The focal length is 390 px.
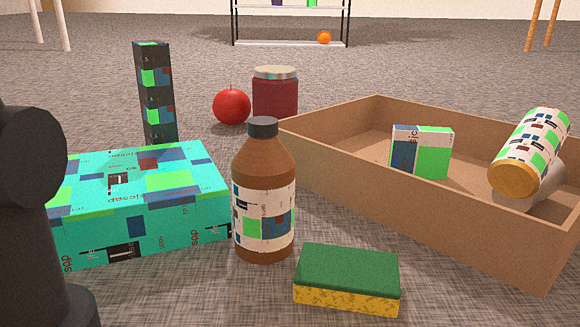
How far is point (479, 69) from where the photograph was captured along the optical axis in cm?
150.3

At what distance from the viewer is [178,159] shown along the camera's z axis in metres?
0.50

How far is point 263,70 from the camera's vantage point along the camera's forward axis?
72.7 cm

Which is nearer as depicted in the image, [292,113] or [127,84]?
[292,113]

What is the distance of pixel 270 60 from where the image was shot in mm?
1619

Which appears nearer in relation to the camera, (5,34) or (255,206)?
(255,206)

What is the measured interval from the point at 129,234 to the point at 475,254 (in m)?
0.36

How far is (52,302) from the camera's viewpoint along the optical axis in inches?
10.93

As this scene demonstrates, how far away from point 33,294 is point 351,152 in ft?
1.72

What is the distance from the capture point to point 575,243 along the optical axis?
42.7 centimetres

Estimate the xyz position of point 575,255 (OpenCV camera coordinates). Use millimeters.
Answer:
(313, 101, 431)

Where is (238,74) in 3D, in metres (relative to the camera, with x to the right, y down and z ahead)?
(-0.175, -0.300, 1.331)

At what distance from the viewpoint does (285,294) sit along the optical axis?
1.206 feet

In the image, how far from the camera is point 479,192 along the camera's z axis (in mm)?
559

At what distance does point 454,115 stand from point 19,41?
224.4 cm

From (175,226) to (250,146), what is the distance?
12.5cm

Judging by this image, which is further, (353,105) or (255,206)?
(353,105)
